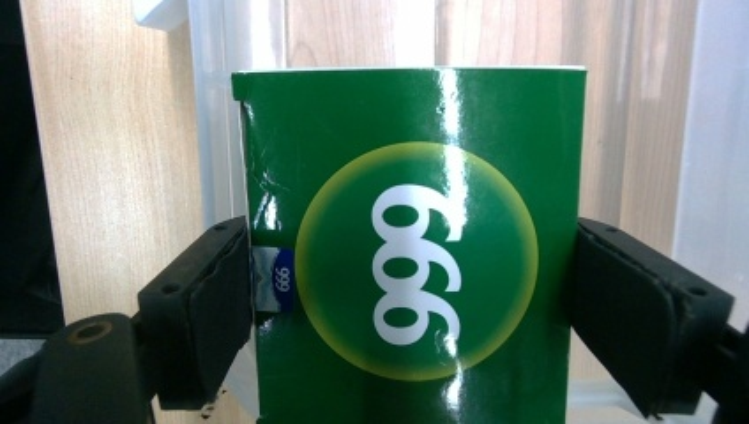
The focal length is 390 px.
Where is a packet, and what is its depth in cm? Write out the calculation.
Pixel: (412, 163)
Edge pixels: (253, 246), (573, 246)
Span in pixels = 573 − 253 = 320 px
Physical span ≈ 7.0 cm
Distance = focal length × physical span / span in pixels = 390 × 7.0 / 320 = 8.5 cm
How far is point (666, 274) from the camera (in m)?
0.067
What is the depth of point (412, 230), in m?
0.081
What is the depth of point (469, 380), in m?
0.086
